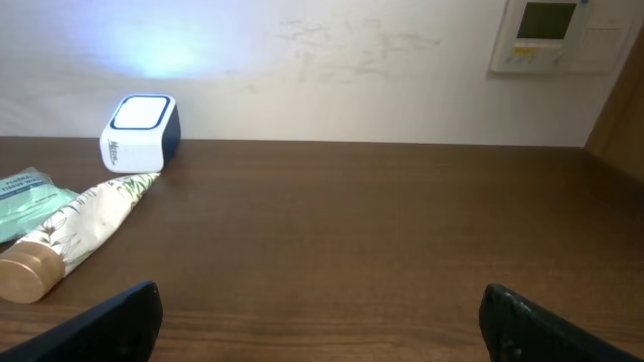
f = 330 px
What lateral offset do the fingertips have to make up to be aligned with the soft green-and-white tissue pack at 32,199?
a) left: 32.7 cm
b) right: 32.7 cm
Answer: a
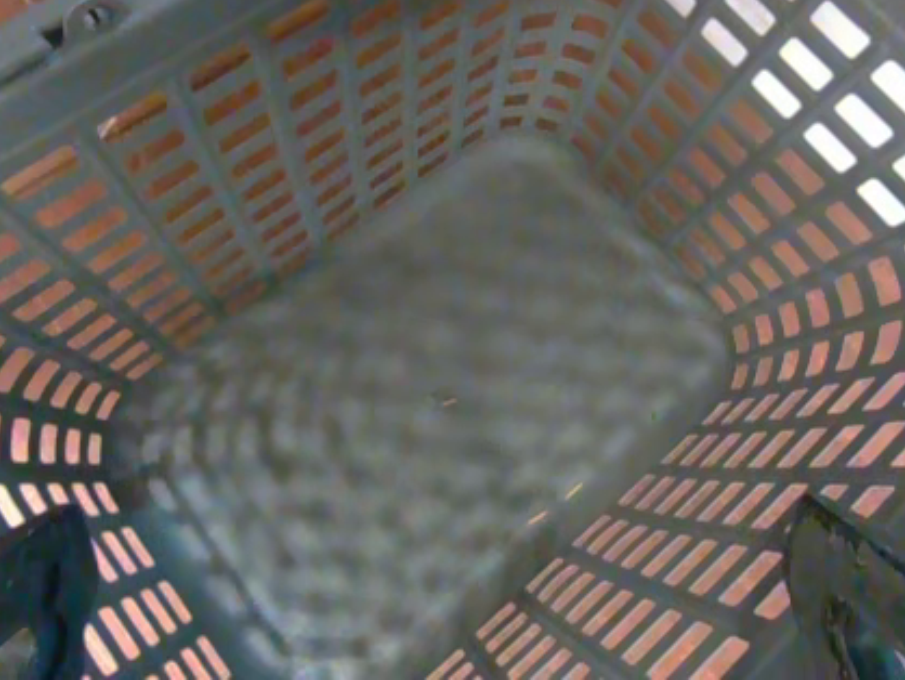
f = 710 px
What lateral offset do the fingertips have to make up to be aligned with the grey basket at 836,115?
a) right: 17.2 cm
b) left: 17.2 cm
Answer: a
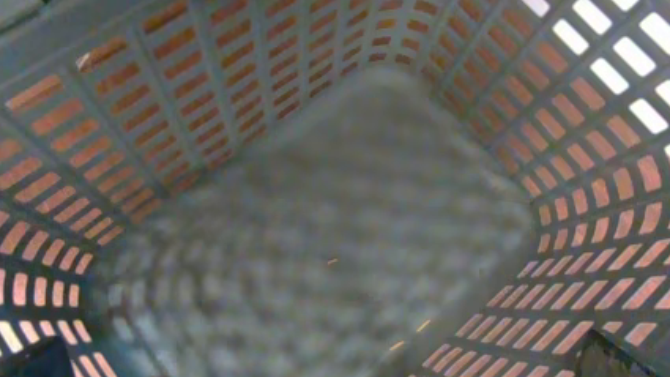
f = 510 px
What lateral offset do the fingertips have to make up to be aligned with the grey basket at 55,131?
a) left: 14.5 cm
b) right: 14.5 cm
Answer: a
